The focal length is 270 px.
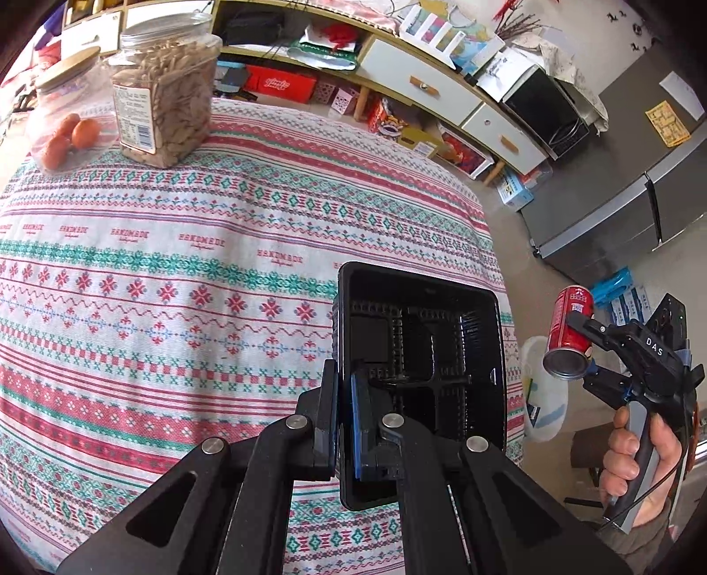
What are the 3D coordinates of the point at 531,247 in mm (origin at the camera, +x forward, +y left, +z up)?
(1220, -1021, 282)

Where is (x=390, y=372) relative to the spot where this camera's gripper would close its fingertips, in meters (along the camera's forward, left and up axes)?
(0.017, -0.026, -0.007)

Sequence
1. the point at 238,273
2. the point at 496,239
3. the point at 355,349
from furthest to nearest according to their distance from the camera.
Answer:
the point at 496,239 → the point at 238,273 → the point at 355,349

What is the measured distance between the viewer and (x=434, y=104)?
2.648 feet

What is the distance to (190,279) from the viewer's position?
0.183 meters

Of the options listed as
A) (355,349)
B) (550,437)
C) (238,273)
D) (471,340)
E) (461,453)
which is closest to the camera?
(461,453)

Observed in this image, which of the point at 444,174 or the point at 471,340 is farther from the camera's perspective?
the point at 444,174

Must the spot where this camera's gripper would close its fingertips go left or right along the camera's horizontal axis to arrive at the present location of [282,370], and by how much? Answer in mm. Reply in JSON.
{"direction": "left", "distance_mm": 47}

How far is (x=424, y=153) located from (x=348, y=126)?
77.3 cm

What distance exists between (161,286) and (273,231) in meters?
0.111

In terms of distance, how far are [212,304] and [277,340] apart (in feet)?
0.189

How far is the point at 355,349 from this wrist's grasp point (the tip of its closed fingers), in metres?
0.015

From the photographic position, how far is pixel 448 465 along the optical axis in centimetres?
6.4

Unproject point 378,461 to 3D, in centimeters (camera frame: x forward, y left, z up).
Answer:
(6.7, -0.9, -4.6)

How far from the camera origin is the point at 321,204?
269 mm

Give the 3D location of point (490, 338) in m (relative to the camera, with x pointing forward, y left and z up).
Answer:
(0.159, -0.095, -0.026)

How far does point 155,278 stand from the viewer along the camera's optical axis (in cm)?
17.3

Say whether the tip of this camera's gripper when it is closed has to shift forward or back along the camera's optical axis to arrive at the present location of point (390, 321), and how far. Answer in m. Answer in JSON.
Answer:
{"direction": "forward", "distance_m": 0.027}

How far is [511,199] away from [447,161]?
0.446m

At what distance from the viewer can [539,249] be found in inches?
45.82

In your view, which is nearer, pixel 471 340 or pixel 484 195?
pixel 471 340

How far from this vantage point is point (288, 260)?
0.759ft

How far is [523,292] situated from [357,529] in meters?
1.184

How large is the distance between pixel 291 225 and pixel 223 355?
13.3 cm

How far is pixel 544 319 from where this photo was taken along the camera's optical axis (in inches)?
41.10

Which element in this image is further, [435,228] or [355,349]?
[435,228]

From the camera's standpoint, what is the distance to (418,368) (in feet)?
0.506
